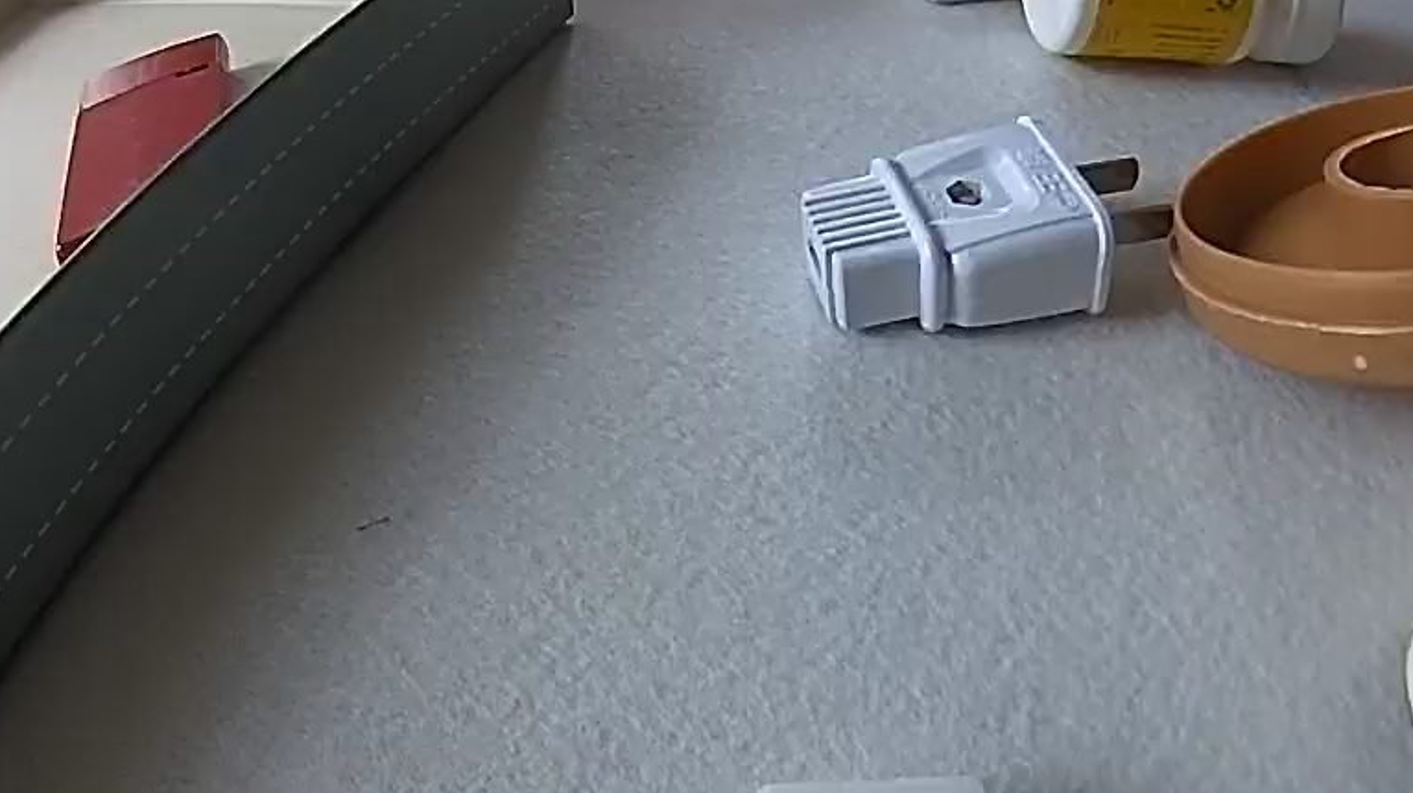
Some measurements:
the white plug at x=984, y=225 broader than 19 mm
yes
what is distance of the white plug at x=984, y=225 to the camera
about 6.1 in
